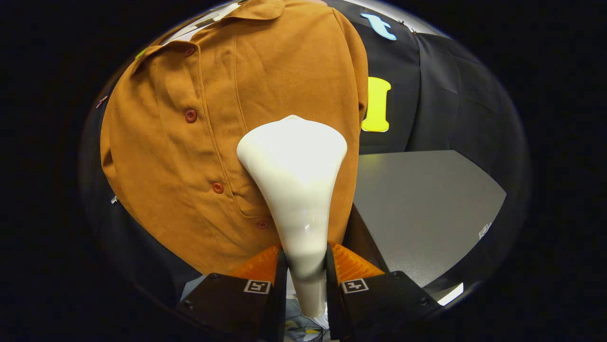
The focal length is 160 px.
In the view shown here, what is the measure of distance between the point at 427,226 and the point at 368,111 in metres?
0.646

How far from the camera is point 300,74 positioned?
0.113 meters

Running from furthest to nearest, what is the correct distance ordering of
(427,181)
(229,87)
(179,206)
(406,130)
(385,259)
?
(406,130) → (427,181) → (179,206) → (385,259) → (229,87)

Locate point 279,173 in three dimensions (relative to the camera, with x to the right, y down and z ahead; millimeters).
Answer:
(-21, -4, 118)

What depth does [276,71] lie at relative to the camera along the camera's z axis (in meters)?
0.107

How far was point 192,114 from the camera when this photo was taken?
0.107m

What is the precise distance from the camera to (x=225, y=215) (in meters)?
0.165

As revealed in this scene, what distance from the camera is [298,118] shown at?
133mm

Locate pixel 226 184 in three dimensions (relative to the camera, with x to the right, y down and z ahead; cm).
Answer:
(-8.5, 0.8, 14.9)

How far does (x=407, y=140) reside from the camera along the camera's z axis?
76.8cm

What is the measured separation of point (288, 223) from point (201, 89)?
0.161 metres

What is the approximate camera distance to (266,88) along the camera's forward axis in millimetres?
114

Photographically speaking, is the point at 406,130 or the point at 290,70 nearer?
the point at 290,70

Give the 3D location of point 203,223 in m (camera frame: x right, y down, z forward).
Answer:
(-0.142, 0.072, 0.169)

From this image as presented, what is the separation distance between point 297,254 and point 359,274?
0.053 m

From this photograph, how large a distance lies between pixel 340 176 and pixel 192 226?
8.56 inches

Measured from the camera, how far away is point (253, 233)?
18.0 centimetres

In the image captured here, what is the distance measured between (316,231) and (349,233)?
0.126 metres

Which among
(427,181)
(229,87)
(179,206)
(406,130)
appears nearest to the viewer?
(229,87)

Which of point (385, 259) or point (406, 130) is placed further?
point (406, 130)

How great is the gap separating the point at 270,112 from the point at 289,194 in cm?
8.5

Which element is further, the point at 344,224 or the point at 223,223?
the point at 344,224

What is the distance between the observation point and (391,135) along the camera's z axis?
0.725m
